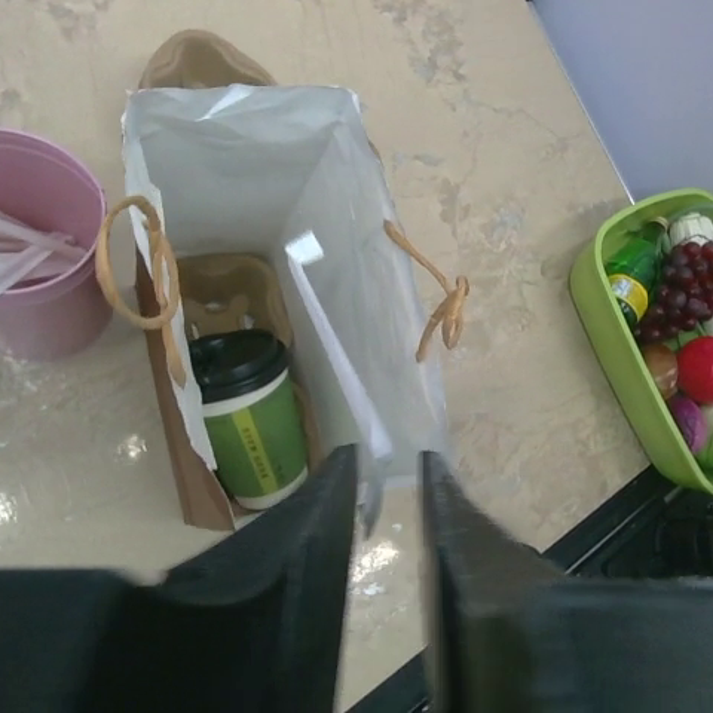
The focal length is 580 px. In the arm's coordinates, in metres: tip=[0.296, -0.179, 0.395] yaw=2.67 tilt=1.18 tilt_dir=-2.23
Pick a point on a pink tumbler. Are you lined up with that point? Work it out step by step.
Pink tumbler: pixel (15, 171)
Going straight down, the gripper lands at: (214, 511)
Offset right in the picture ≈ -0.159 m
Offset up in the picture ≈ 0.208 m
Picture right, in the arm's axes = (cos(yaw), sin(yaw)) = (cos(2.67), sin(2.67)) = (-0.891, 0.454)
Picture up, in the arm's axes = (-sin(yaw), cos(yaw)) = (-0.454, -0.891)
Move = offset right × picture right + offset up × picture up = -0.159 × (-0.891, 0.454) + 0.208 × (-0.454, -0.891) = (0.047, -0.258) m
New position = tip + move = (0.296, -0.179) + (0.047, -0.258) = (0.343, -0.437) m
Length of the move = √(0.047² + (-0.258)²) = 0.262 m
Lined up (within 0.02 m)? 0.262 ≥ 0.02, so no
